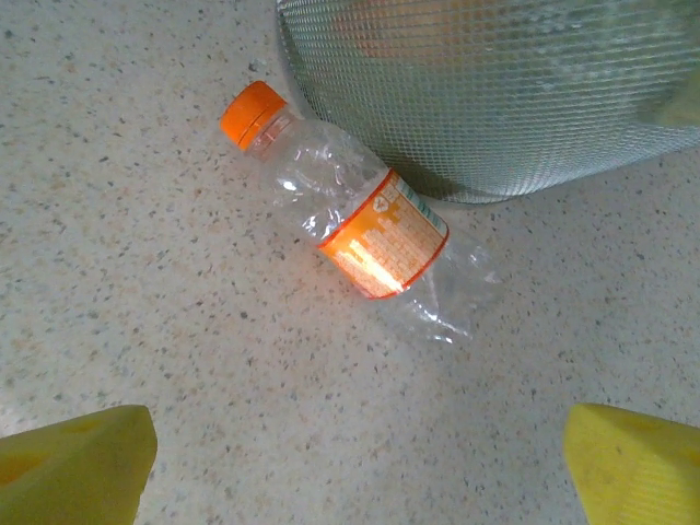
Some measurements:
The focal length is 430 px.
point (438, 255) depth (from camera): 8 inches
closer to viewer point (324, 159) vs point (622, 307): point (324, 159)
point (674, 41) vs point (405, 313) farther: point (405, 313)
